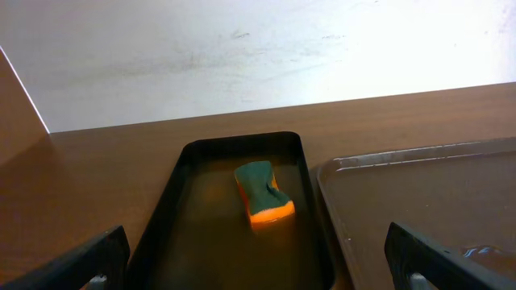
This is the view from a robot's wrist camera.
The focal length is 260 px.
Which is closest to the pincers, the brown tray at [439, 188] or the sponge? Closest is the sponge.
